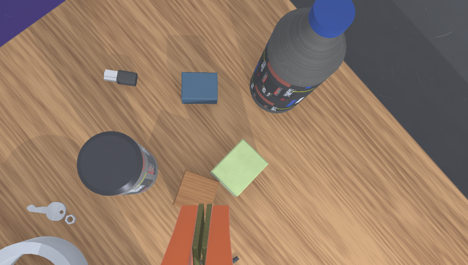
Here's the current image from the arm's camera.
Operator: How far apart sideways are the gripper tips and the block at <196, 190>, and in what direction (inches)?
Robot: Left 1.3 in
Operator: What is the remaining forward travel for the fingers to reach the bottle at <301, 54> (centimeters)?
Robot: 20.5 cm
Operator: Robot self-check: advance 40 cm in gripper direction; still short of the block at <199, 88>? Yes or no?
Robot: No
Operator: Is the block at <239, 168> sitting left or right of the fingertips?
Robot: Right
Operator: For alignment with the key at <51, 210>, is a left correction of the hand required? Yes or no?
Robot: Yes
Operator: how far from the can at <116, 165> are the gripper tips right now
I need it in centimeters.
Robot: 21.0 cm
